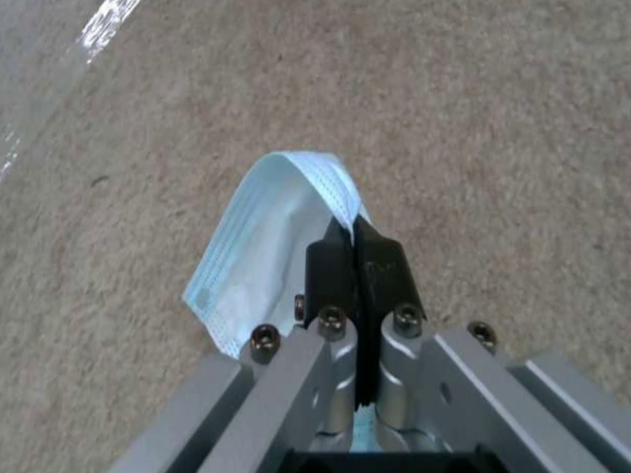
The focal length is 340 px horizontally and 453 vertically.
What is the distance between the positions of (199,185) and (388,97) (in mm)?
114

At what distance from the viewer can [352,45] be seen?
0.20 meters

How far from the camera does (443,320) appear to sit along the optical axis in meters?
0.13

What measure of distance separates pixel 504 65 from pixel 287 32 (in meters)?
0.13

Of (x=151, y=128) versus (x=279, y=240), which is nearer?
(x=279, y=240)

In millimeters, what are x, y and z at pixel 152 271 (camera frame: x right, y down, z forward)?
(-89, 15, 184)

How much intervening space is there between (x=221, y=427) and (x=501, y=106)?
16.2cm

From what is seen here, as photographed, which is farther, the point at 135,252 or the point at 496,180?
the point at 135,252

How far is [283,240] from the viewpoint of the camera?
151mm

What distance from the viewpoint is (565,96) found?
0.15 meters

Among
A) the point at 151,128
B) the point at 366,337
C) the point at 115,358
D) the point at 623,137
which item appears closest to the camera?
the point at 366,337

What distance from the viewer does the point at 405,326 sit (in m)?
0.09

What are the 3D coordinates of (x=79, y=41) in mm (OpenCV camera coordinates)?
(-201, -125, 284)

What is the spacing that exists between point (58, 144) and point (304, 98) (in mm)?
190

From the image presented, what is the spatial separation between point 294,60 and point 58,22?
0.24 metres

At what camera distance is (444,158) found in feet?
0.52

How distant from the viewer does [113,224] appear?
0.674 feet

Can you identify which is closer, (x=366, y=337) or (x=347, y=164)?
(x=366, y=337)

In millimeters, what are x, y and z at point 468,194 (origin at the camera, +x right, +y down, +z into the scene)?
(68, -14, 148)

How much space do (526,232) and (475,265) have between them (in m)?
0.02

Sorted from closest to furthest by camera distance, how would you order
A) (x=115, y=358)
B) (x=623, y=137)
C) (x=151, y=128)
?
1. (x=623, y=137)
2. (x=115, y=358)
3. (x=151, y=128)

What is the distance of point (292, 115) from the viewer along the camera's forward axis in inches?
7.70

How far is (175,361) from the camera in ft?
0.52
